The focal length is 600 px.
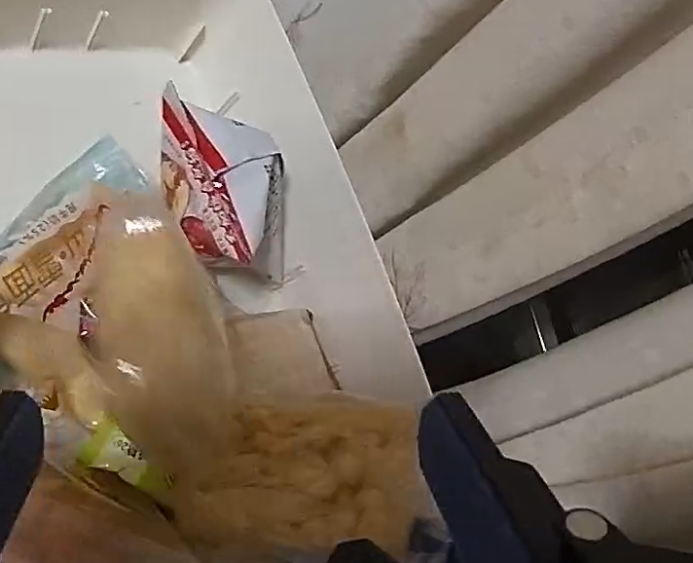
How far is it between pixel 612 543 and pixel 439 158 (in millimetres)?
256

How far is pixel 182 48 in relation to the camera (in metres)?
0.381

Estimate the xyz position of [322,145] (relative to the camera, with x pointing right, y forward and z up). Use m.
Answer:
(-0.012, 0.323, 0.074)

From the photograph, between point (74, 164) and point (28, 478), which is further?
point (74, 164)

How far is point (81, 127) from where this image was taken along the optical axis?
0.323 metres

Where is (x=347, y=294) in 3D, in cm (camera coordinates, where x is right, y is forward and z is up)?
(0.1, 32.7, -0.7)

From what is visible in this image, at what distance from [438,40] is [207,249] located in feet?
0.560

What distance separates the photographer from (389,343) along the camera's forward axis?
0.313 meters

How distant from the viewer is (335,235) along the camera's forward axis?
0.328 m

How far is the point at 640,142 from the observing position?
0.222 meters

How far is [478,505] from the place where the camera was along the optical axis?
0.308 feet

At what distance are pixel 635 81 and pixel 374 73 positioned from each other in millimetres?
173

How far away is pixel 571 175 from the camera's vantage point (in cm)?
25.1

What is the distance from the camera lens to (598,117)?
0.235 metres

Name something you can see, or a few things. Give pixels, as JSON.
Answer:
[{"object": "noodle pack", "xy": [307, 487]}]

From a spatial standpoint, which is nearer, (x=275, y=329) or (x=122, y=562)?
(x=122, y=562)

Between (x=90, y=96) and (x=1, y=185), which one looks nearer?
(x=1, y=185)
